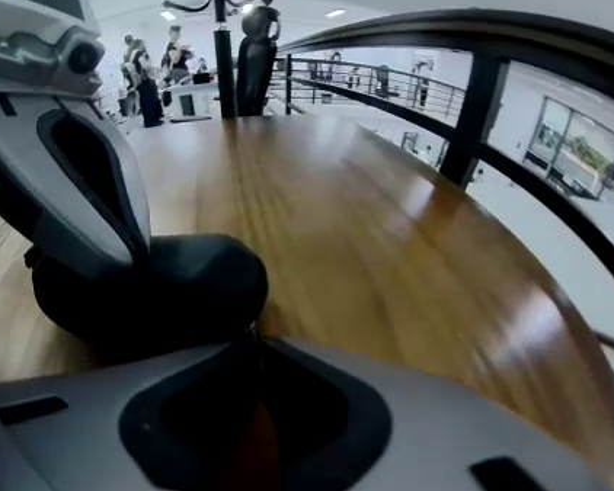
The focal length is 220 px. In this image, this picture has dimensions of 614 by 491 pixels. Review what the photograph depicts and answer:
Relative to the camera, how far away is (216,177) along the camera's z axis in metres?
0.26

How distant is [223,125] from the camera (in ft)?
1.51

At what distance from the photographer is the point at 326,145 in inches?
14.81

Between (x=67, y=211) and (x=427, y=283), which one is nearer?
(x=67, y=211)

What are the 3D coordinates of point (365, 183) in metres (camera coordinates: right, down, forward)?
(0.078, -0.079, 0.281)

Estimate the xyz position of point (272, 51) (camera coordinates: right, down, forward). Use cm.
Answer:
(-13.7, -105.2, 92.5)

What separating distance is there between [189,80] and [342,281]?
2.17 m

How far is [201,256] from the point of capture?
0.309 ft

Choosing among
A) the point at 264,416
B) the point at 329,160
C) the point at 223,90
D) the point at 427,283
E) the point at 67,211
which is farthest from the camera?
the point at 223,90

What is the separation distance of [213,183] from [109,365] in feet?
0.73

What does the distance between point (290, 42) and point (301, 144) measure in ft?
4.02

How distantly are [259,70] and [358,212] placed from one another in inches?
46.48

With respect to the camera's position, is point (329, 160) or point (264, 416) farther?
point (329, 160)

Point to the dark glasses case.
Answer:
[178, 278]

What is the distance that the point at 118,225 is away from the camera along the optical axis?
7.2 cm

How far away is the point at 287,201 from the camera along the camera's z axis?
0.774 ft

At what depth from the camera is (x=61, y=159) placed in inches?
2.00

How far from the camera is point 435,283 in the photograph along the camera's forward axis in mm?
173
